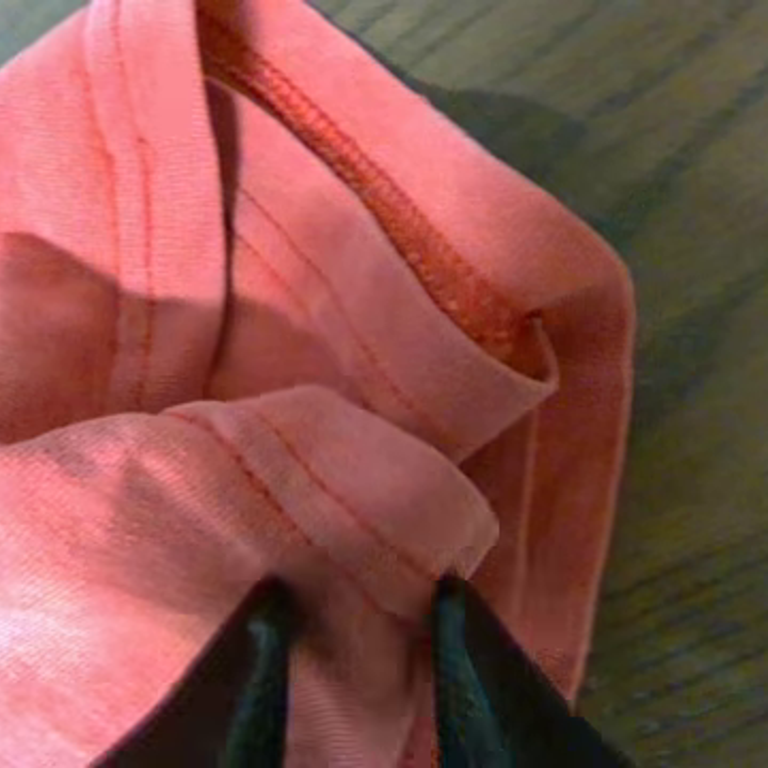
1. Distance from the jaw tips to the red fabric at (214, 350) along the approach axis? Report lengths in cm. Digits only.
3.2
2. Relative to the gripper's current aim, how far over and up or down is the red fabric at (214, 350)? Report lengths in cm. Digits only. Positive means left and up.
[2.3, 2.9]
